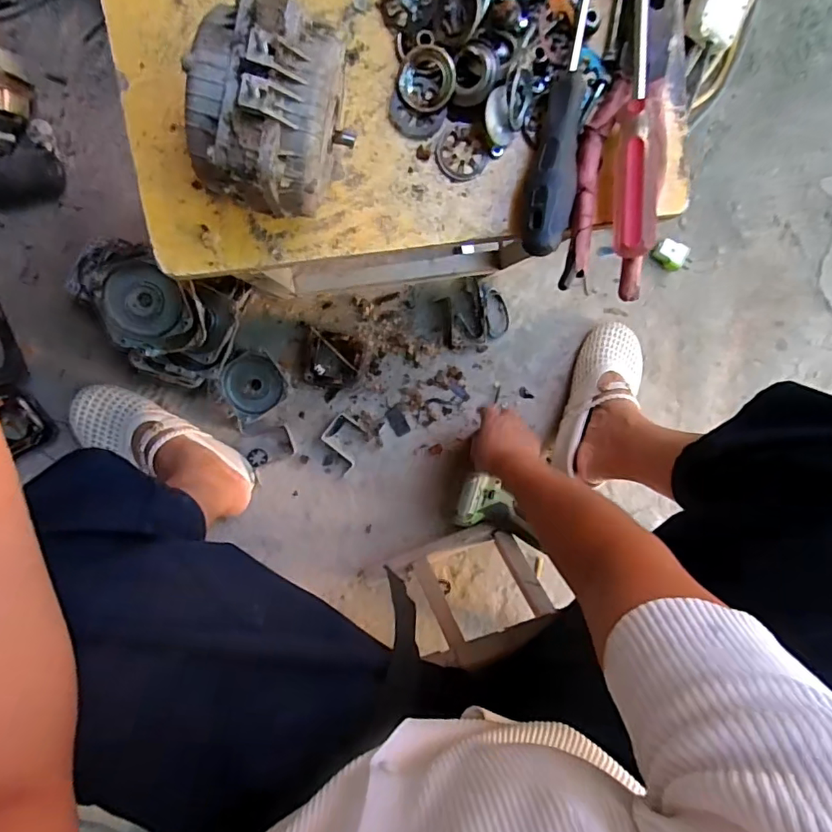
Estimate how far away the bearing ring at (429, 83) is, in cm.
30.2
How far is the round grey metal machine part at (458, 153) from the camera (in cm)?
31.6
